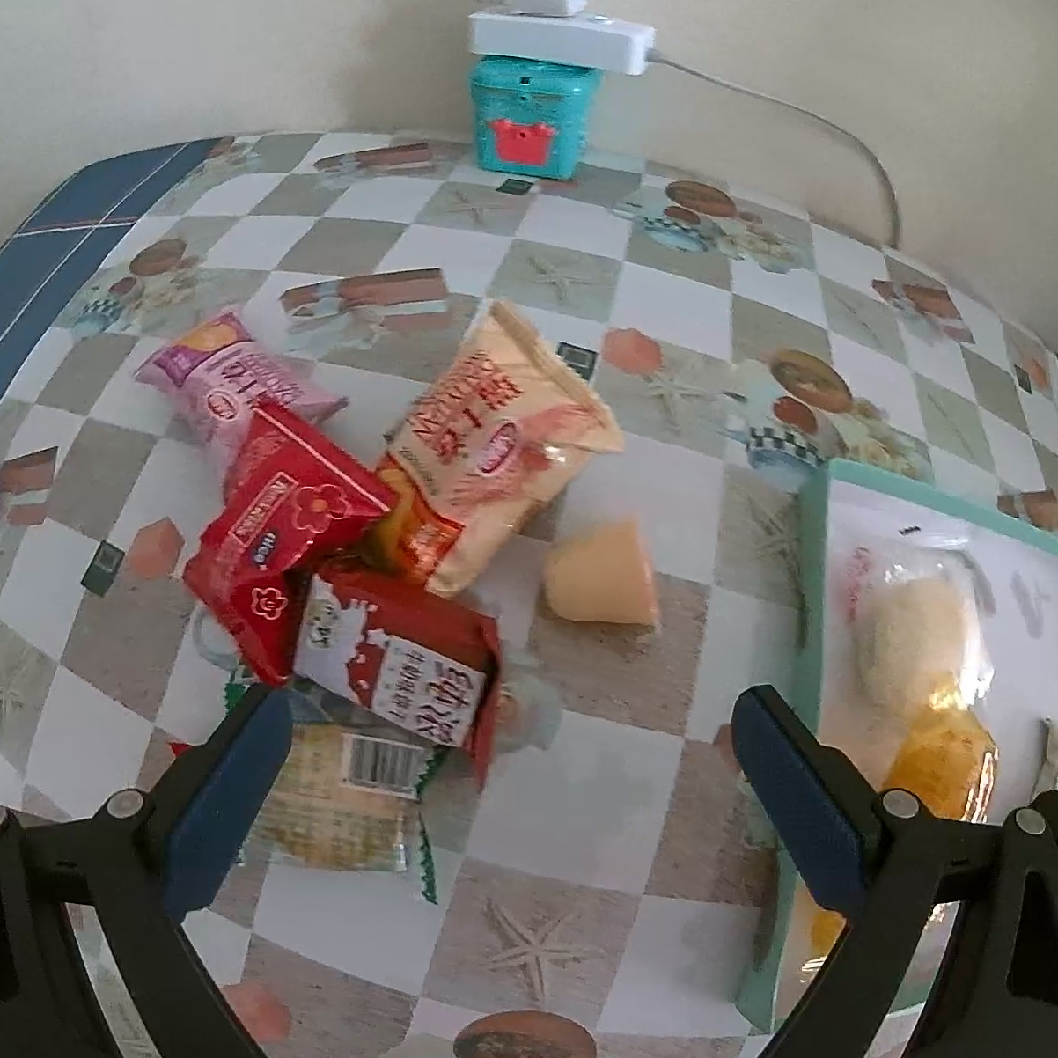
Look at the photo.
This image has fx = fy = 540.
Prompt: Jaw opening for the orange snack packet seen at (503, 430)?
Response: 5.2 cm

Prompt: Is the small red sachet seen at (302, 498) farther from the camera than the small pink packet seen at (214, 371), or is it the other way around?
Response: The small pink packet

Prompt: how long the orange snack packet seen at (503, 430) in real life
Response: 8.8 cm

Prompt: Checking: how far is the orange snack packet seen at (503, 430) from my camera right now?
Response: 15.9 cm

